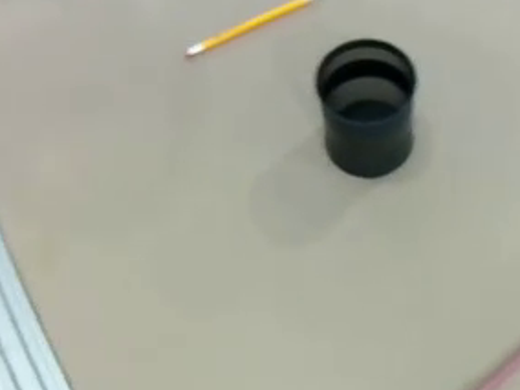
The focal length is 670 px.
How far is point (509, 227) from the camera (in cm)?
57.4
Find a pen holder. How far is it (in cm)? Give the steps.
Pixel: (363, 75)
Edges: (366, 41), (366, 176)
Apparent size = 176 - 41 = 135 px
Physical size ≈ 11.9 cm
Depth = focal length * physical size / apparent size = 670 * 11.9 / 135 = 59.1 cm
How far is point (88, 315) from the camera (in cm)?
57.4
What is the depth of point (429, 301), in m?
0.558
